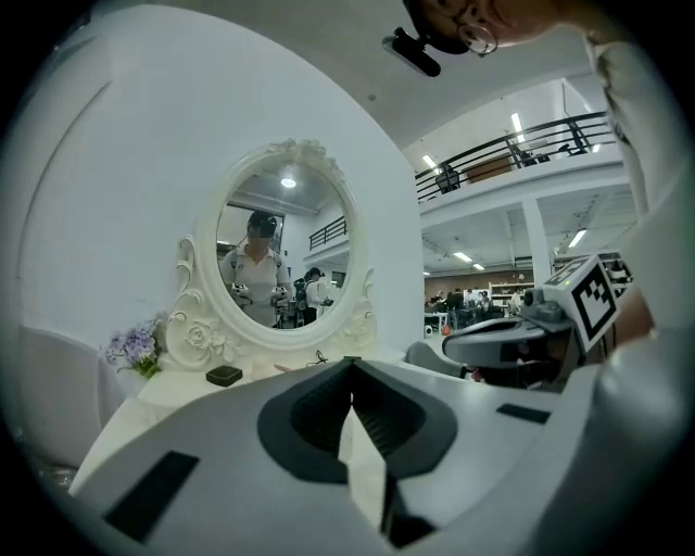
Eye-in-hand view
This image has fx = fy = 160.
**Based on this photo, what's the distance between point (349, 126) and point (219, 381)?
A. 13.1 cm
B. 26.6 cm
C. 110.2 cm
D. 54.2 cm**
C

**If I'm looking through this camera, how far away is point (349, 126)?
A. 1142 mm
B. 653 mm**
B

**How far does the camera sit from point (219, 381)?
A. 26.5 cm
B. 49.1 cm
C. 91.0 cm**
A

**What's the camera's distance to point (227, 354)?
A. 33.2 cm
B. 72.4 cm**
A

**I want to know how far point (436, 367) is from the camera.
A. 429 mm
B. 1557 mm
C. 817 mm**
C

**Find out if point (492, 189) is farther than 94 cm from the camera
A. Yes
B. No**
A

